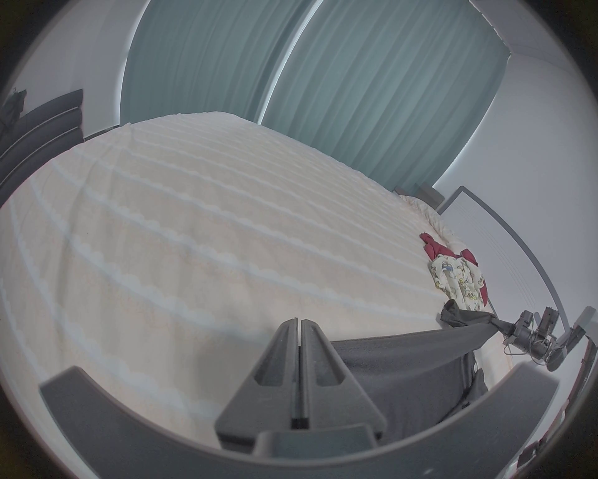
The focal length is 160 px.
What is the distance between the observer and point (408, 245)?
19.54 inches

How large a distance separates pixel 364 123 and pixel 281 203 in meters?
1.278

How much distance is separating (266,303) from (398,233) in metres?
0.543

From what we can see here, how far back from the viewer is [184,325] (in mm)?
120

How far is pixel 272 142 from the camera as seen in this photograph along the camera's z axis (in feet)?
2.134

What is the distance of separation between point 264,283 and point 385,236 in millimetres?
400

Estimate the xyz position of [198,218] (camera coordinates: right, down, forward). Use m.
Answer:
(-0.144, -0.030, 0.211)

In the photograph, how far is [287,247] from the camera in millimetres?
250

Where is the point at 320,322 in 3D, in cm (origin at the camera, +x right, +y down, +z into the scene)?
(2.7, 10.1, 18.3)

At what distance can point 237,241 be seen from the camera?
21.5cm

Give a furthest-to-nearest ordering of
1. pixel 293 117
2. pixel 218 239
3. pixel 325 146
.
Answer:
pixel 325 146
pixel 293 117
pixel 218 239

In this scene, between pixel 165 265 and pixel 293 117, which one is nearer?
pixel 165 265

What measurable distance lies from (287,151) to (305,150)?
182mm

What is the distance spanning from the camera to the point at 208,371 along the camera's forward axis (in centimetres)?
10.3

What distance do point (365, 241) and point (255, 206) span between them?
26.3 centimetres

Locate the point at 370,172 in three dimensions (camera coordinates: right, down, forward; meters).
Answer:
(0.678, -0.624, 1.377)

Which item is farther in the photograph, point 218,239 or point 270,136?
point 270,136

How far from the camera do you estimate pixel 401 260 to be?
1.287ft

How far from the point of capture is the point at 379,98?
3.051 feet

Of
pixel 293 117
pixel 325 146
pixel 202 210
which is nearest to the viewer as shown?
pixel 202 210

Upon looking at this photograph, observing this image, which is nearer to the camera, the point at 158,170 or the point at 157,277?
the point at 157,277

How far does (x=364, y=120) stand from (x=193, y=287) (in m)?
1.502

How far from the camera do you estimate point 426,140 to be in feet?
3.635
